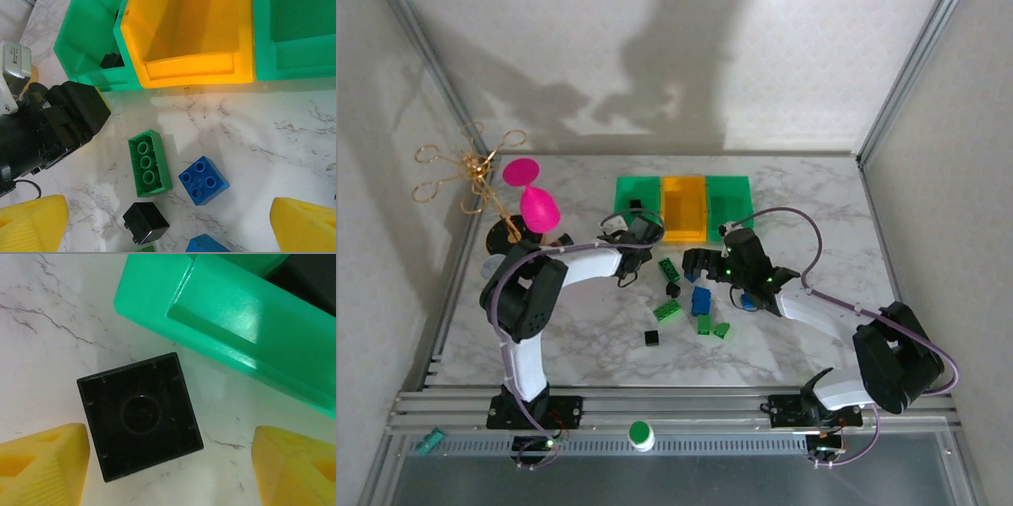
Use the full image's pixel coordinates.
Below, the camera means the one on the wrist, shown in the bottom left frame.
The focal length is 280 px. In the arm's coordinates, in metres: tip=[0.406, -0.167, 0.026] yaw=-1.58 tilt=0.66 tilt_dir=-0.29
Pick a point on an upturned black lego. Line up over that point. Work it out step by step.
Upturned black lego: at (139, 413)
Spot straight below the gripper: (170, 438)
Gap right in the image: about -0.011 m
Gap up in the image: about 0.010 m
Image right, in the arm's axes = (cos(yaw), sin(yaw)) = (cos(-1.58), sin(-1.58)) = (-0.009, -1.000)
Image up, in the arm's axes = (-sin(yaw), cos(yaw)) = (1.000, -0.009)
Move = gap right * image right + gap up * image up = -0.011 * (-0.009, -1.000) + 0.010 * (1.000, -0.009) = (0.010, 0.011) m
Target = tip + move = (0.406, -0.167) + (0.010, 0.011) = (0.416, -0.156) m
Distance to move = sqrt(0.010^2 + 0.011^2) = 0.015 m
Lined up before moving (within 0.02 m)? 0.015 < 0.02, so yes
